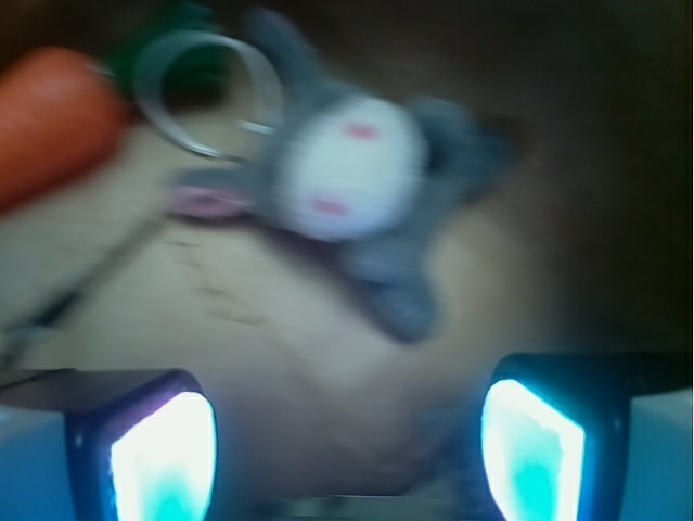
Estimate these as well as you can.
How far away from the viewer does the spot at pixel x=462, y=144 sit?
3.2 in
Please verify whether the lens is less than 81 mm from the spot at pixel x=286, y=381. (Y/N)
N
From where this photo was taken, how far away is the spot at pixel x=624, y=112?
3.1 in
